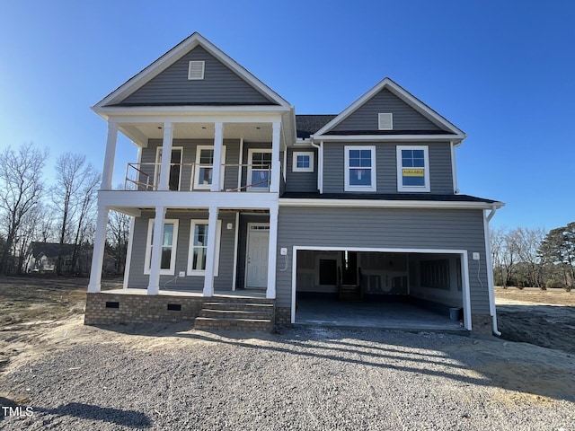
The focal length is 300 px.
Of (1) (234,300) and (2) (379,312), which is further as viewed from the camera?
(2) (379,312)

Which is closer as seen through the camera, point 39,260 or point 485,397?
point 485,397

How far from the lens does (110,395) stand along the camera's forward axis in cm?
439

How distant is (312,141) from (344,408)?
29.8 feet

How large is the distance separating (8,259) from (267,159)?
1275 inches

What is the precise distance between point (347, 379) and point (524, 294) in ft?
77.2

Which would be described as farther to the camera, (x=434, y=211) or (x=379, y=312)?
(x=379, y=312)

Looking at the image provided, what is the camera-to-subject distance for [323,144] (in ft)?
37.0

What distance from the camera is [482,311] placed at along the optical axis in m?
8.75

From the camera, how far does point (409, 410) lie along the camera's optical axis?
13.5 feet

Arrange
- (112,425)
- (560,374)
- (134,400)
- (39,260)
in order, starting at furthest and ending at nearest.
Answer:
(39,260), (560,374), (134,400), (112,425)

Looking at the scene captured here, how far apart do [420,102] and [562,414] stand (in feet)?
32.2

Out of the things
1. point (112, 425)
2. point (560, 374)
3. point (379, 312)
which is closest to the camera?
point (112, 425)

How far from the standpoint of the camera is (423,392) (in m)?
4.71

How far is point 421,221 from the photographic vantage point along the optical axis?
9219 mm

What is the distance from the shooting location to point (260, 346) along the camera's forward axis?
269 inches

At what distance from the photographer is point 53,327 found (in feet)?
28.4

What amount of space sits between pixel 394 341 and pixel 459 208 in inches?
175

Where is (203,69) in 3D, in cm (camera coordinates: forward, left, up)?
(1015, 282, 490)

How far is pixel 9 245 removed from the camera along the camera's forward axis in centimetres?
2919

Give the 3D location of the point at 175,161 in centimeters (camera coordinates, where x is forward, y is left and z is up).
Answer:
(1191, 441, 214)

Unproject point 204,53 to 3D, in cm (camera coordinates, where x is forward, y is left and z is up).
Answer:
(1029, 283, 552)

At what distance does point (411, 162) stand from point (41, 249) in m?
40.4
